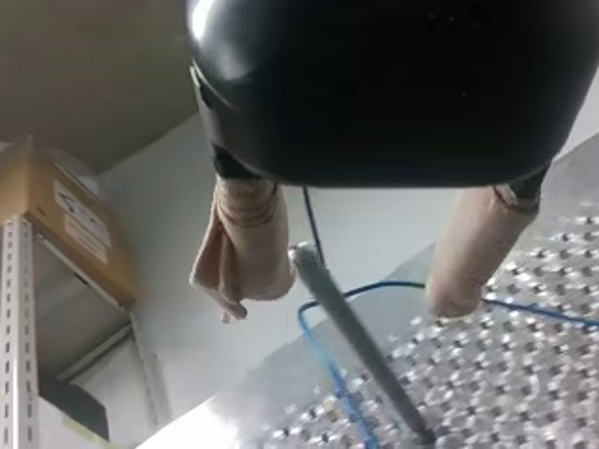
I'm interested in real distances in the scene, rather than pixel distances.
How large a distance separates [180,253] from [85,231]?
0.906 feet

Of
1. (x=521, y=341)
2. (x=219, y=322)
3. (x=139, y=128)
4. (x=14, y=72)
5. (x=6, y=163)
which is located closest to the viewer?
(x=521, y=341)

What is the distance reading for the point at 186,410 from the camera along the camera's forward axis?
1.32 m

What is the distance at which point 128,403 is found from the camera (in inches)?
55.87

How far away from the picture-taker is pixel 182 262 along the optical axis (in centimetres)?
171.5

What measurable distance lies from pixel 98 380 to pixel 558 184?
1.41 m

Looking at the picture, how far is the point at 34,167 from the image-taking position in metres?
1.63

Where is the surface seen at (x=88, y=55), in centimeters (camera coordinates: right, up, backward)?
(-77.0, 62.1, -216.6)

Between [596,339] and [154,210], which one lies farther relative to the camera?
[154,210]

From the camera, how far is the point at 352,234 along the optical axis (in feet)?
4.92

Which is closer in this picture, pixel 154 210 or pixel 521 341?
pixel 521 341

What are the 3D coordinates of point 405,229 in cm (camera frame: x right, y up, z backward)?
(27.0, -1.2, -143.6)

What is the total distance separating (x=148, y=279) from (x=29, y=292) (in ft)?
1.92

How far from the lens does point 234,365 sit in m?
1.35

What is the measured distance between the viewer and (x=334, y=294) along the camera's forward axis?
23.6 cm

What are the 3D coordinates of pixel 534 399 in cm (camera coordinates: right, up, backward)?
(12.6, -9.4, -29.7)

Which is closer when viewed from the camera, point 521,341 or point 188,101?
point 521,341

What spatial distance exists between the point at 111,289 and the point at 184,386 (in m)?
0.36

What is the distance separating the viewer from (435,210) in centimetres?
143.8

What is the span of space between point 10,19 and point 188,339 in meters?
1.32

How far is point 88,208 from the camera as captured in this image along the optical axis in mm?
1798

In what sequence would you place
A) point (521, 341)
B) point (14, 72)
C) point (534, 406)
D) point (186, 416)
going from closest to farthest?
point (534, 406) → point (521, 341) → point (186, 416) → point (14, 72)

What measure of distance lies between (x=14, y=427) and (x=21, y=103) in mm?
1634
